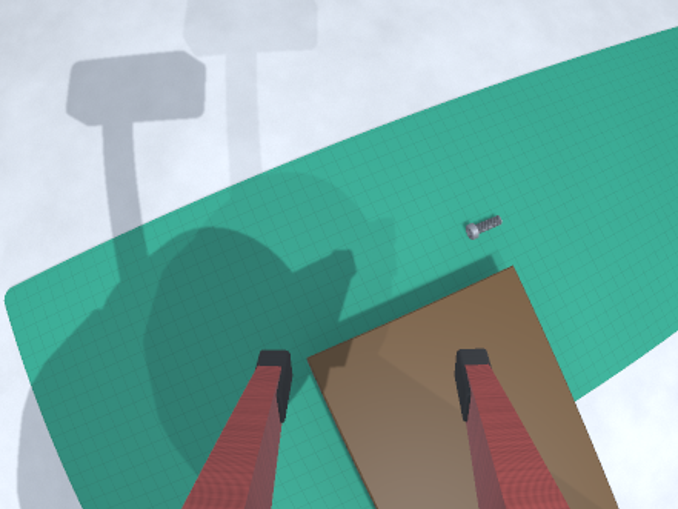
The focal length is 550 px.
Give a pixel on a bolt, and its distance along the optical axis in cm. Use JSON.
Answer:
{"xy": [481, 226], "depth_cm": 30.9}

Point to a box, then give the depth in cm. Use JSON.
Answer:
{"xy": [422, 419], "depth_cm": 26.5}

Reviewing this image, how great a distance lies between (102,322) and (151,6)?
0.211 metres

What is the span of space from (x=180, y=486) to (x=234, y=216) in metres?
0.154

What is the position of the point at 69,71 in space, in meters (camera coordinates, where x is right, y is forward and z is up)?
(-0.181, 0.322, 0.119)

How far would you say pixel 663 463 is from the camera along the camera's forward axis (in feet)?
0.959

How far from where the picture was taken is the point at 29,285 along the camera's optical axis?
0.952ft

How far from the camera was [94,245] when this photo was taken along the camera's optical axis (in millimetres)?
300

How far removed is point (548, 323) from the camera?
1.004 ft

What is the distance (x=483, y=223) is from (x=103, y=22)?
28.5cm

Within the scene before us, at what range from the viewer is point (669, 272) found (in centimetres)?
31.9

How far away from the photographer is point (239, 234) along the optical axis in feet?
1.002

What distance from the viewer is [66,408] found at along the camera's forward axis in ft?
0.910

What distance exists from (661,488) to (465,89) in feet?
0.958

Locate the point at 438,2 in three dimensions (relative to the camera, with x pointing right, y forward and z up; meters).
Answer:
(0.068, 0.352, 0.177)

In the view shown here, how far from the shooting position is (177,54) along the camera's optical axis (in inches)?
12.97
